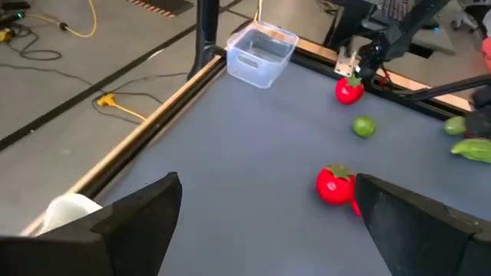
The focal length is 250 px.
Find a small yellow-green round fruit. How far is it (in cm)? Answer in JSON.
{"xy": [364, 123], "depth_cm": 56.0}
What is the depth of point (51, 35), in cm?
205.4
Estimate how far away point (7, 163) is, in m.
1.261
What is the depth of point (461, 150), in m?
0.577
